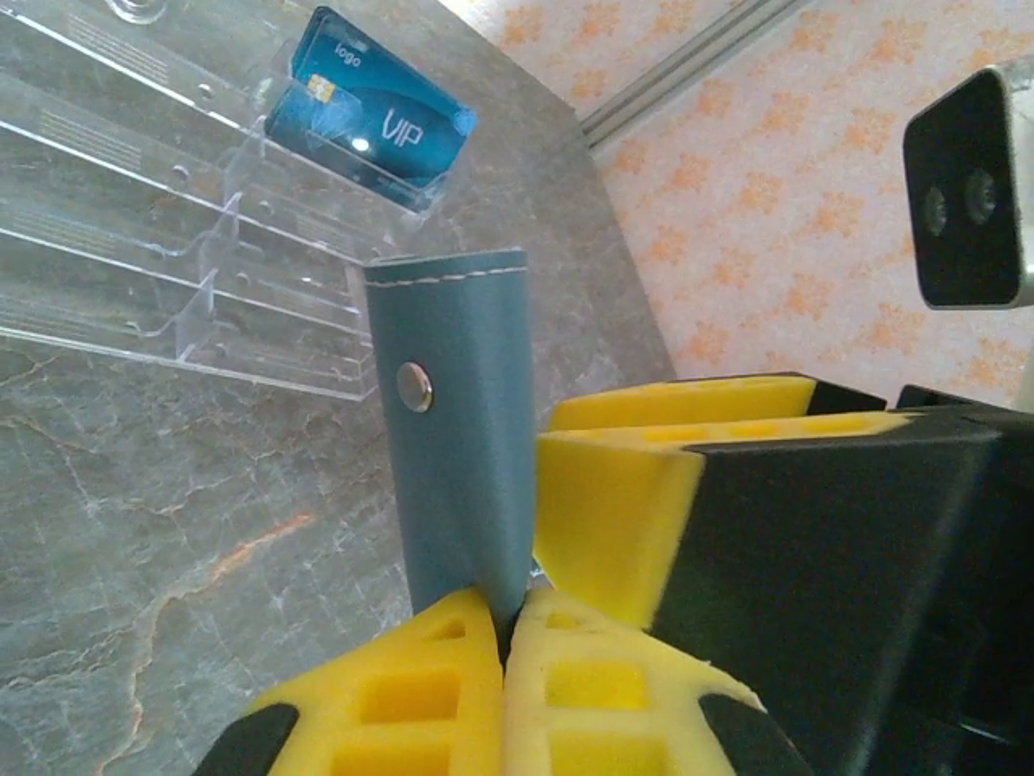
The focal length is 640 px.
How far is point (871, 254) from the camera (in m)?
0.671
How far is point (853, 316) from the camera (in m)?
0.676
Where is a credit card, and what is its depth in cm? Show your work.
Position in the image: (357, 112)
Edge pixels: (290, 68), (455, 158)
Size in pixels = sqrt((455 - 290)**2 + (158 - 68)**2) = 188 px
Physical size ~ 8.9 cm
Depth = focal length * physical size / size in pixels = 640 * 8.9 / 188 = 30.3 cm
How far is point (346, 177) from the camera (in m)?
0.291
